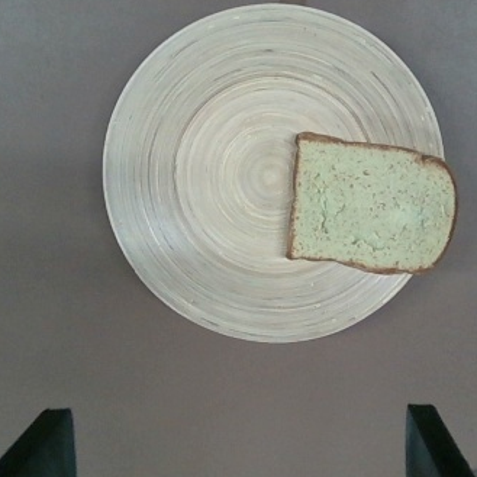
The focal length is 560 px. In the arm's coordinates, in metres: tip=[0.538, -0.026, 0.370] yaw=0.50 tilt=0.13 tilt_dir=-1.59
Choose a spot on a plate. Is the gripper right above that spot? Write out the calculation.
Plate: at (200, 186)
Spot straight below the gripper: (292, 195)
Error right in the picture ≈ -0.087 m
Error up in the picture ≈ 0.006 m
Picture right, in the arm's axes = (cos(yaw), sin(yaw)) = (cos(0.50), sin(0.50)) = (0.878, 0.479)
Picture up, in the arm's axes = (-sin(yaw), cos(yaw)) = (-0.479, 0.878)
Move = error right * picture right + error up * picture up = -0.087 * (0.878, 0.479) + 0.006 * (-0.479, 0.878) = (-0.079, -0.036) m
Goal = tip + move = (0.538, -0.026) + (-0.079, -0.036) = (0.459, -0.062) m
Length of the move = sqrt((-0.079)^2 + (-0.036)^2) = 0.087 m
Lined up (within 0.02 m)? 0.087 >= 0.02, so no
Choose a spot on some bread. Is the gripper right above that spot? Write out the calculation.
Bread: at (371, 205)
Spot straight below the gripper: (292, 195)
Error right in the picture ≈ 0.069 m
Error up in the picture ≈ -0.006 m
Picture right, in the arm's axes = (cos(yaw), sin(yaw)) = (cos(0.50), sin(0.50)) = (0.878, 0.479)
Picture up, in the arm's axes = (-sin(yaw), cos(yaw)) = (-0.479, 0.878)
Move = error right * picture right + error up * picture up = 0.069 * (0.878, 0.479) + (-0.006) * (-0.479, 0.878) = (0.063, 0.028) m
Goal = tip + move = (0.538, -0.026) + (0.063, 0.028) = (0.601, 0.002) m
Length of the move = sqrt(0.063^2 + 0.028^2) = 0.069 m
Lined up (within 0.02 m)? 0.069 >= 0.02, so no
